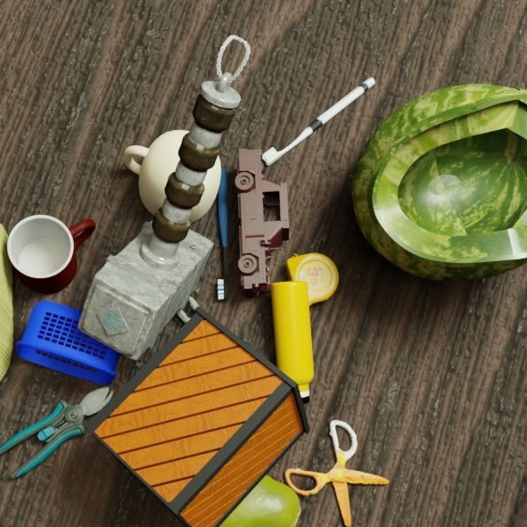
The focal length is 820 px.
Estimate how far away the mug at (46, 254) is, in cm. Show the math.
Edge pixels: (8, 233), (92, 233)
Real size across the line of sight ≈ 9.7 cm
Size in the image = 92 − 8 = 84 px
Depth = focal length × real size ÷ size in the image = 820 × 9.7 ÷ 84 = 94.7 cm
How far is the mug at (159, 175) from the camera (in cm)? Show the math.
Edge pixels: (122, 159), (220, 159)
Real size across the line of sight ≈ 11.6 cm
Size in the image = 220 − 122 = 98 px
Depth = focal length × real size ÷ size in the image = 820 × 11.6 ÷ 98 = 97.1 cm
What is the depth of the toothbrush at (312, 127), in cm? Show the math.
Edge pixels: (263, 162), (372, 78)
Real size across the line of sight ≈ 17.7 cm
Size in the image = √((372 − 263)² + (162 − 78)²) = 138 px
Depth = focal length × real size ÷ size in the image = 820 × 17.7 ÷ 138 = 105.2 cm
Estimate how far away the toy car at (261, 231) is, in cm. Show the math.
Edge pixels: (259, 149), (265, 292)
Real size across the line of sight ≈ 17.1 cm
Size in the image = √((265 − 259)² + (292 − 149)²) = 143 px
Depth = focal length × real size ÷ size in the image = 820 × 17.1 ÷ 143 = 98.1 cm
